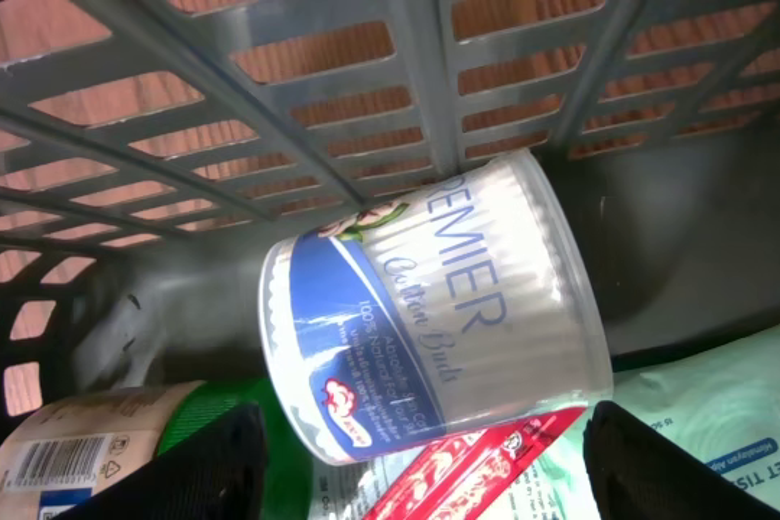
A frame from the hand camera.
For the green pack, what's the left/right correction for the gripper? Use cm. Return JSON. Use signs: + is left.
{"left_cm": -12}
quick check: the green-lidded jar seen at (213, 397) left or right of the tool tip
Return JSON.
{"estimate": "left"}
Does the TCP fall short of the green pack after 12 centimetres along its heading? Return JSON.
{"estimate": false}
